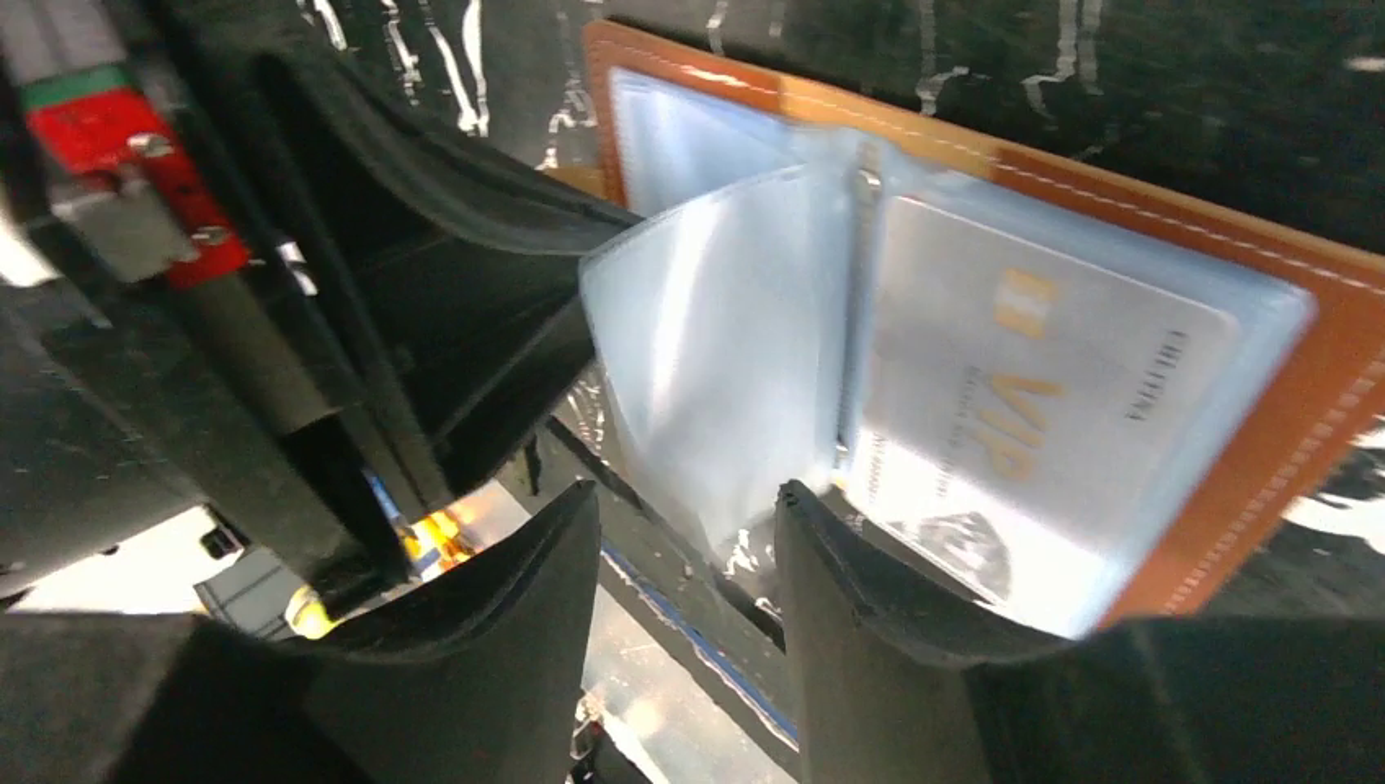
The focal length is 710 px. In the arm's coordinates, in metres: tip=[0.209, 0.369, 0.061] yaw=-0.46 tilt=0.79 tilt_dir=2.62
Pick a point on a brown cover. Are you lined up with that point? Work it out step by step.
Brown cover: at (1320, 404)
Spot straight below the gripper: (759, 427)
Offset right in the image ≈ 0.078 m
Offset up in the image ≈ 0.053 m
Image right, in the arm's axes = (cos(yaw), sin(yaw)) = (cos(-0.46), sin(-0.46)) = (0.896, -0.444)
Image up, in the arm's axes = (-sin(yaw), cos(yaw)) = (0.444, 0.896)
Move = offset right × image right + offset up × image up = 0.078 × (0.896, -0.444) + 0.053 × (0.444, 0.896) = (0.093, 0.013) m
Goal = tip + move = (0.209, 0.369) + (0.093, 0.013) = (0.302, 0.382) m
Length of the move = √(0.093² + 0.013²) = 0.094 m
Lined up (within 0.02 m)? 0.094 ≥ 0.02, so no
